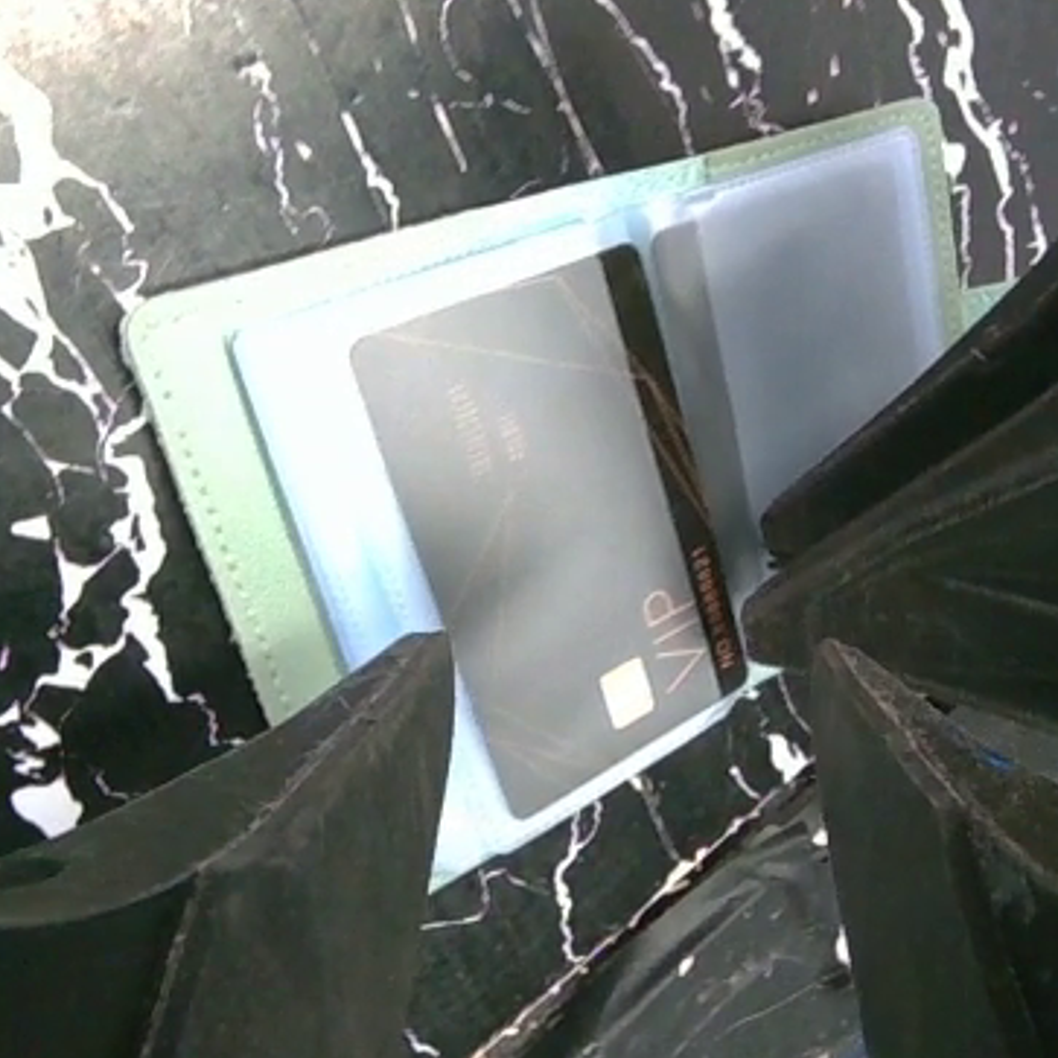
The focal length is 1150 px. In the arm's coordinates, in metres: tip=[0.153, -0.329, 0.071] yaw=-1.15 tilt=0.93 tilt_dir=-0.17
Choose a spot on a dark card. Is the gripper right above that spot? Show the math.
Dark card: pixel (552, 526)
Going straight down, the gripper lands at: (468, 611)
Offset right in the picture ≈ 0.015 m
Offset up in the picture ≈ 0.013 m
Picture right, in the arm's axes = (cos(yaw), sin(yaw)) = (cos(-1.15), sin(-1.15)) = (0.408, -0.913)
Picture up, in the arm's axes = (-sin(yaw), cos(yaw)) = (0.913, 0.408)
Move = offset right · picture right + offset up · picture up = 0.015 · (0.408, -0.913) + 0.013 · (0.913, 0.408) = (0.018, -0.008) m
Goal = tip + move = (0.153, -0.329) + (0.018, -0.008) = (0.171, -0.337) m
Distance to move = √(0.018² + (-0.008)²) = 0.01970 m
Lined up (within 0.02 m)? 0.01970 < 0.02, so yes
